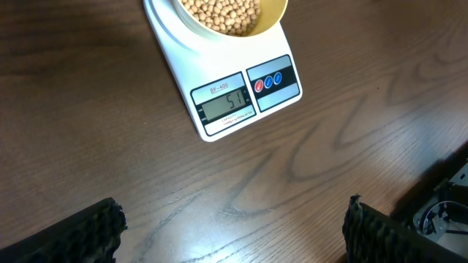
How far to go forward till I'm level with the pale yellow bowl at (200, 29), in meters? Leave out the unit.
0.17

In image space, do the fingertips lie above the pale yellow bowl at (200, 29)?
no

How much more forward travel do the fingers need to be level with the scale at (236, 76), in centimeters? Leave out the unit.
21

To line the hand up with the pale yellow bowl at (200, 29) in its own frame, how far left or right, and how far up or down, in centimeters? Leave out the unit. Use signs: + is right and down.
[-3, -6]

